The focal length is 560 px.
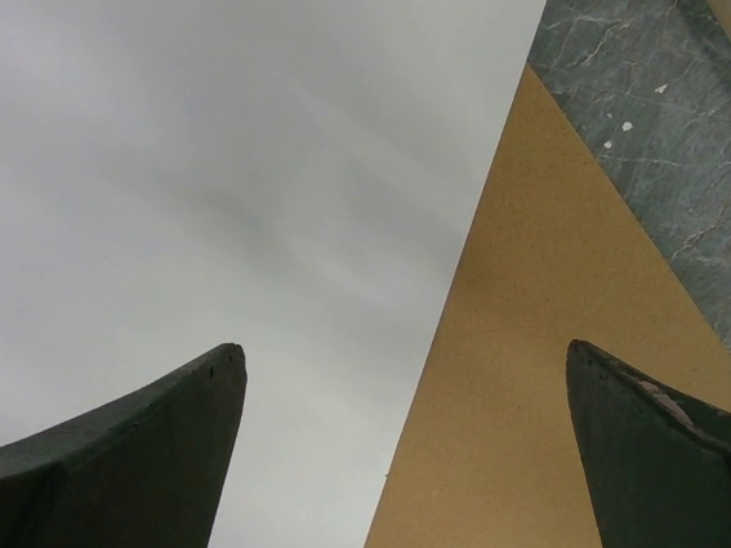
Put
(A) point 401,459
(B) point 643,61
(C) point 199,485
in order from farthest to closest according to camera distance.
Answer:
1. (A) point 401,459
2. (B) point 643,61
3. (C) point 199,485

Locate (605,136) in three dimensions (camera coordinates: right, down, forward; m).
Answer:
(0.074, -0.043, 0.167)

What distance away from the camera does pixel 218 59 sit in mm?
174

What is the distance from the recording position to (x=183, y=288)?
0.705ft

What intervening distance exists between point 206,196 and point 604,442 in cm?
14.7

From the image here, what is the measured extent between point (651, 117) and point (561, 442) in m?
0.13

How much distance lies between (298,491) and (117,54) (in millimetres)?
191

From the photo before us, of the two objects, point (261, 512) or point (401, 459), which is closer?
point (401, 459)

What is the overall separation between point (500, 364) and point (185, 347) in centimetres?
12.5

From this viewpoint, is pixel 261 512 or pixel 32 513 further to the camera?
pixel 261 512

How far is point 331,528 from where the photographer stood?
265 mm

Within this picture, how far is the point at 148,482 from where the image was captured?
9.5cm

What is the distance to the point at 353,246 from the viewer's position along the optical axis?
195 mm

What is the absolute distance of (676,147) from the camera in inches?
6.47

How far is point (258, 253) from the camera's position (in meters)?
0.20

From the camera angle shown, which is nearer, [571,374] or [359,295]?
[571,374]

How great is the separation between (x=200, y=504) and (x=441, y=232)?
0.11 metres

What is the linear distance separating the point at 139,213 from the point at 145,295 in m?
0.03

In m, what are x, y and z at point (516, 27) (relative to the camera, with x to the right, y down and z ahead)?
(0.043, -0.070, 0.155)

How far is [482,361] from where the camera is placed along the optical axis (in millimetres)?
207

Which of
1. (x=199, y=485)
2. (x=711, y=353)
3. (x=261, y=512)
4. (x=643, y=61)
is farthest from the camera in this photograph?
(x=261, y=512)

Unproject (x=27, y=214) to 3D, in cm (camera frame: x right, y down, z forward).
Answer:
(-12.1, -2.1, 21.0)

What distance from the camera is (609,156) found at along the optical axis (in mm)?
169
